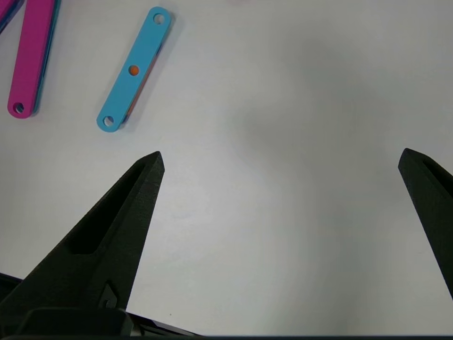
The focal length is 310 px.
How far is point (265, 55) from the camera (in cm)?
28.8
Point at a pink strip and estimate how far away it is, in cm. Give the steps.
Location: (26, 86)
Edges: (17, 55), (43, 60)
Size in the image = √((43 - 17)² + (60 - 55)²) = 26 px
True size ≈ 2.3 cm
Distance = focal length × true size / size in the image = 310 × 2.3 / 26 = 27.4 cm
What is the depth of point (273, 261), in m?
0.307
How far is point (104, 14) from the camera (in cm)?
27.6
